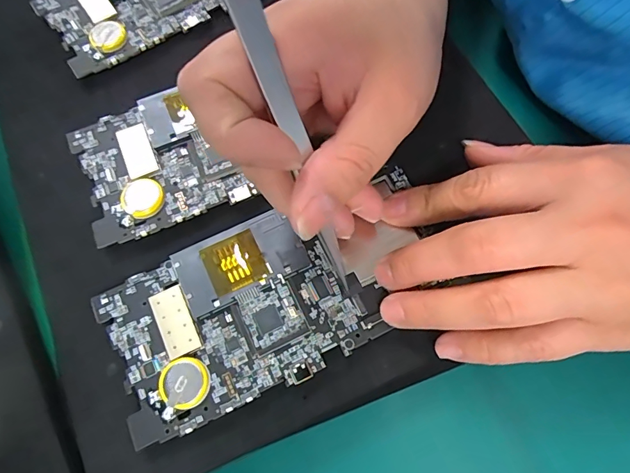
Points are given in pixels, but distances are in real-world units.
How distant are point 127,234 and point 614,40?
23.3 centimetres

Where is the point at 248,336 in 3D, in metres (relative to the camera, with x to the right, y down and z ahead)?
(-0.029, 0.043, 0.188)

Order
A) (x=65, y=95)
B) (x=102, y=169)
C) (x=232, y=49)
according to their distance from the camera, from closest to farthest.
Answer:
(x=232, y=49), (x=102, y=169), (x=65, y=95)

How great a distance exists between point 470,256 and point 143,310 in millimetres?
140

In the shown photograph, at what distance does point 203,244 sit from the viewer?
199 millimetres

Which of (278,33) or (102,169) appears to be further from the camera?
(102,169)

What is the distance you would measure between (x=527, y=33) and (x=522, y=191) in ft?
0.340

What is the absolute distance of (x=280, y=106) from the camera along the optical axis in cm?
14.4

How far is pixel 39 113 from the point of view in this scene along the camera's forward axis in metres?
0.233

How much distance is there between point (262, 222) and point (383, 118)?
0.078 m

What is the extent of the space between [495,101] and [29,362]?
26.5 centimetres

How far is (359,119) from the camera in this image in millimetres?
150

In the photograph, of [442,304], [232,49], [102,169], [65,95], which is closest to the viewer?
[232,49]

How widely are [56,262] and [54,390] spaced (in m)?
0.059

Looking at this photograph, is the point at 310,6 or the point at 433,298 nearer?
the point at 310,6

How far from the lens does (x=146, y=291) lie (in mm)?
196

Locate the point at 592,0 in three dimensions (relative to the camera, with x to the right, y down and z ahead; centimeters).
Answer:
(11.4, -9.7, 17.8)

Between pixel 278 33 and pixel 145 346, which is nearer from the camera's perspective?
pixel 278 33

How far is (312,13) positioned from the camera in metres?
0.141

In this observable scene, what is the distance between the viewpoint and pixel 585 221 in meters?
0.146

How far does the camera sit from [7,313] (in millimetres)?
215

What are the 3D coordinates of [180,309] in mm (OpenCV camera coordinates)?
(-59, 32, 190)

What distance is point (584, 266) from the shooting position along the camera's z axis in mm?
147
